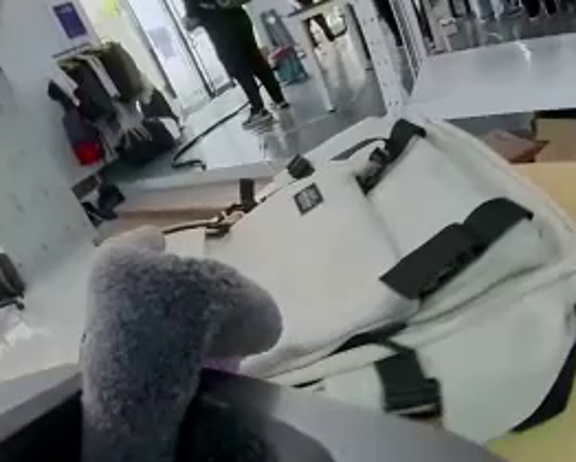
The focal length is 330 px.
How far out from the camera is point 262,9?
5.924m

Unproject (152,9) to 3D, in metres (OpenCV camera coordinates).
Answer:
(-1.787, -3.422, 4.178)

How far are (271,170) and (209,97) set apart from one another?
3597mm

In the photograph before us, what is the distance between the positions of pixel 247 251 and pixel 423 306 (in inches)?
8.08

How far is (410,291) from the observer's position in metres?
0.232

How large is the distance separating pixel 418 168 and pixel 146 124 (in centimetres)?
360.1

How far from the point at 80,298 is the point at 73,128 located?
1.876 metres

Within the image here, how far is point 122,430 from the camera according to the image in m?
0.060

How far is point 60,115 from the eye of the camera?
108.23 inches

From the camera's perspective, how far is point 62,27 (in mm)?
2710

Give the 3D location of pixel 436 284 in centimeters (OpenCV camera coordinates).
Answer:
(9.9, 3.5, 23.6)

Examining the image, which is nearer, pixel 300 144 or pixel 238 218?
pixel 238 218

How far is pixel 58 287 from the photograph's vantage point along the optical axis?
2.119 meters

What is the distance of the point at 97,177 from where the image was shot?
127.03 inches

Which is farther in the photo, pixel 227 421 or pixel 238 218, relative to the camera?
pixel 238 218

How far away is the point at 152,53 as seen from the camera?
416.0cm

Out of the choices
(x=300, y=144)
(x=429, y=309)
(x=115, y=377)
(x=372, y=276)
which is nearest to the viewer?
(x=115, y=377)

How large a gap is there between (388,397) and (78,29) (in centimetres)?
430.4

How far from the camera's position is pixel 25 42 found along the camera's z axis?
234.9 cm

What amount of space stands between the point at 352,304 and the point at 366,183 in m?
0.167

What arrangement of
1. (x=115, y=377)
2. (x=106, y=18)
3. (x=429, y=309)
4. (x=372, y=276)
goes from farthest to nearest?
(x=106, y=18) > (x=372, y=276) > (x=429, y=309) > (x=115, y=377)

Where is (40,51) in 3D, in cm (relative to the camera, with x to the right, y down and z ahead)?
(-242.8, -194.2, 250.2)
